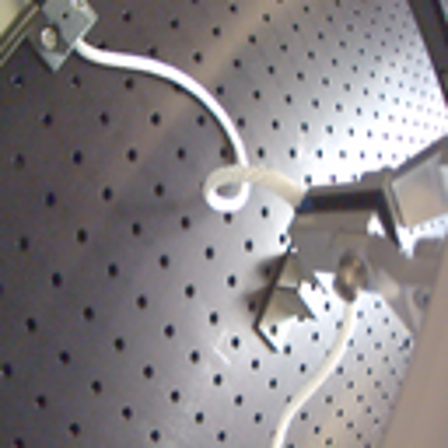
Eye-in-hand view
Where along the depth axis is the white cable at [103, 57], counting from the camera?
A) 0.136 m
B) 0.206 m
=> B
